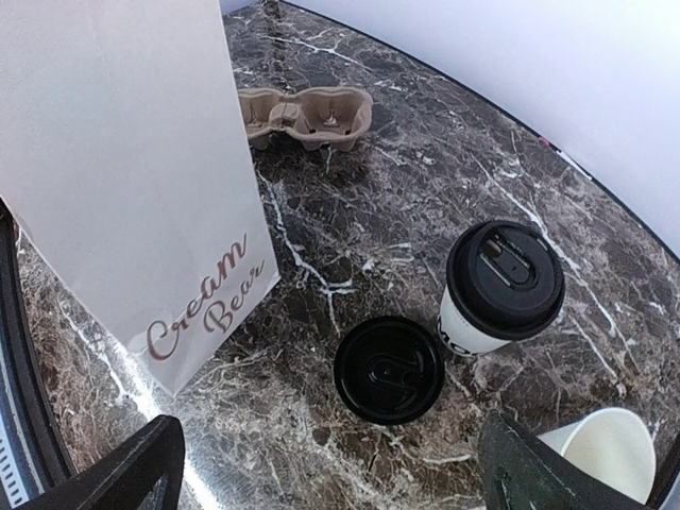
The spot at (253, 141) is at a depth of 429 millimeters.
The direct distance between the spot at (395, 342) and the spot at (253, 141) works out to 292 millimeters.
Relative to the camera, the spot at (310, 498) sits at a depth of 258 millimeters.
The z-distance from the camera to the spot at (432, 254) is 364 millimeters.
